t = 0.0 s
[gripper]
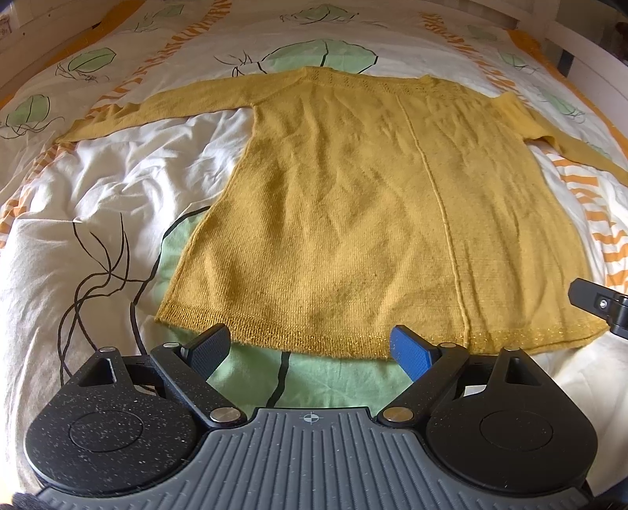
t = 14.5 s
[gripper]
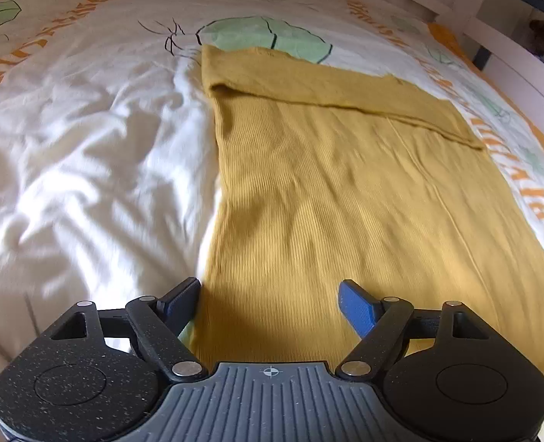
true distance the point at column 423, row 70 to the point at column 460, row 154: 0.355 m
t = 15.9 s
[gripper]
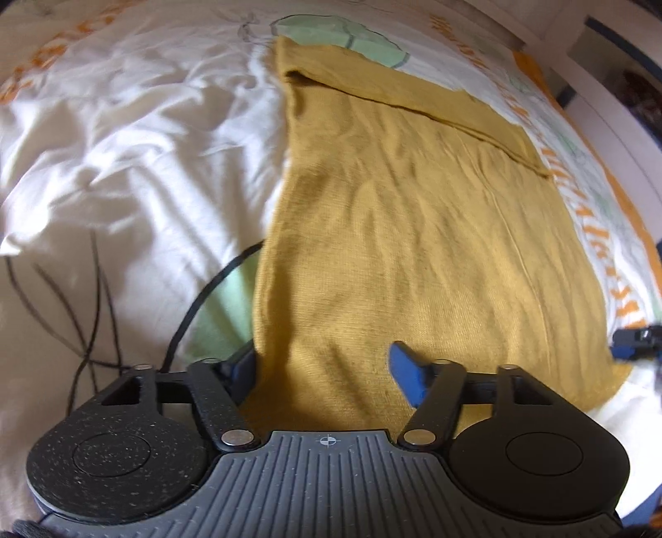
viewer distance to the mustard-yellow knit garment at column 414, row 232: 0.193 m
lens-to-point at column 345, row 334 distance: 0.145 m
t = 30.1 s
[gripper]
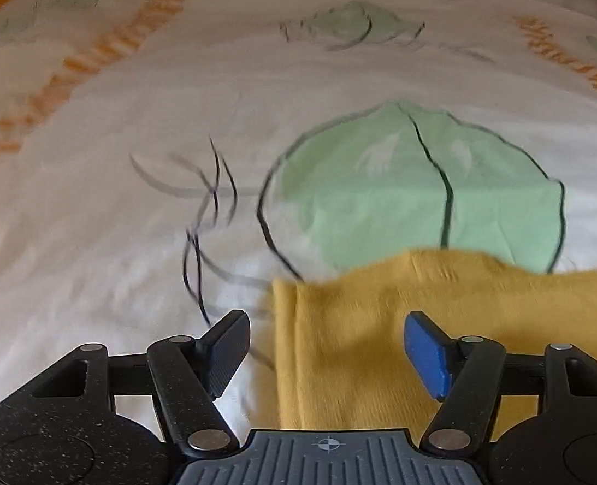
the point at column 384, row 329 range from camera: 0.184 m
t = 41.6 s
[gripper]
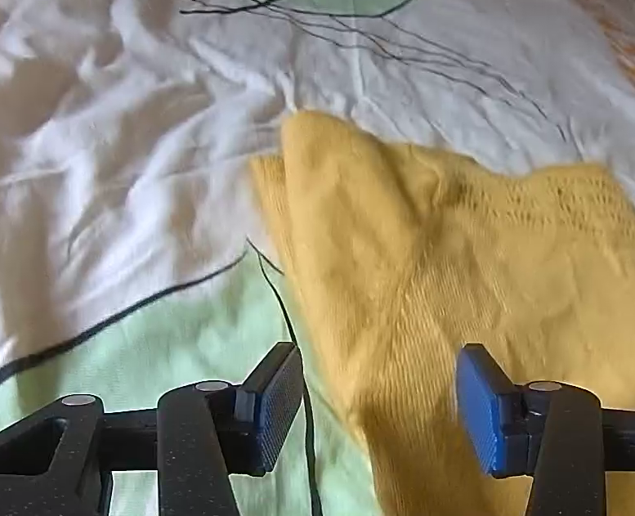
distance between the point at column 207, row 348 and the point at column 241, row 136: 0.125 m
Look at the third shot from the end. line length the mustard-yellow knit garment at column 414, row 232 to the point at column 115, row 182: 0.183 m
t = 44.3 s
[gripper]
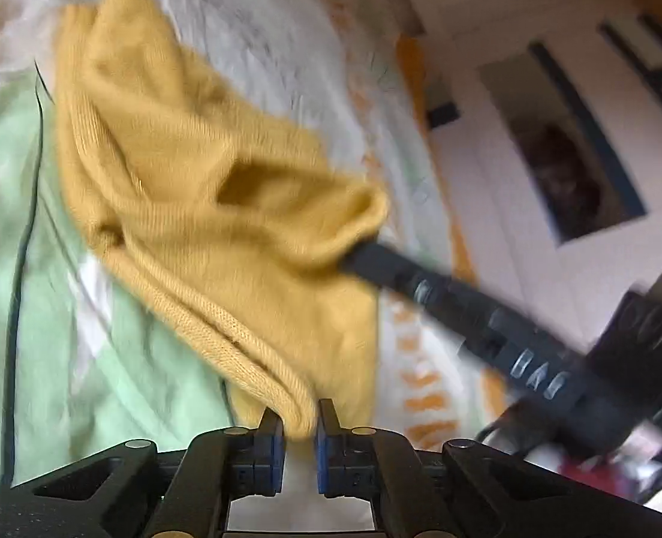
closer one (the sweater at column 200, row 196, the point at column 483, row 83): the sweater at column 200, row 196
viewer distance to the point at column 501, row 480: 0.079 m
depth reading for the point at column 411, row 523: 0.062 m
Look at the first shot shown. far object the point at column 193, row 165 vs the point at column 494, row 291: the point at column 193, row 165
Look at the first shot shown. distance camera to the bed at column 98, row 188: 0.283 m
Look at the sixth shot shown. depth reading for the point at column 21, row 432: 0.108 m
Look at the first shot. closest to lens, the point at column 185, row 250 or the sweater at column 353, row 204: the point at column 185, row 250
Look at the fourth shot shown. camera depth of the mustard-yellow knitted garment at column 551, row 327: 0.177 m
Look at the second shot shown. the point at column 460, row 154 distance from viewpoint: 0.305 m
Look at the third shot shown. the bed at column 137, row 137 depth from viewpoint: 0.155 m
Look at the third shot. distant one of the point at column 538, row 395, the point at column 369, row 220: the point at column 369, row 220
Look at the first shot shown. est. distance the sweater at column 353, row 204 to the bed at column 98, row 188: 0.302 m
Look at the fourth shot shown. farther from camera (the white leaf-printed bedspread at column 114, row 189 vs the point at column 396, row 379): the white leaf-printed bedspread at column 114, row 189
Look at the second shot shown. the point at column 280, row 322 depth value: 0.133 m
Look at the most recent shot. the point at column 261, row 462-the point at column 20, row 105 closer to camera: the point at column 261, row 462
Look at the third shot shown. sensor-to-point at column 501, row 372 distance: 0.089 m
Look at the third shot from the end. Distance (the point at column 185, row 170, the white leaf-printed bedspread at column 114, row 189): 0.056 m
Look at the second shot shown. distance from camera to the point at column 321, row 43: 0.435 m
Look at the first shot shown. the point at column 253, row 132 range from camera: 0.340 m
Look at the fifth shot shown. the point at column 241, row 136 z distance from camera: 0.298 m
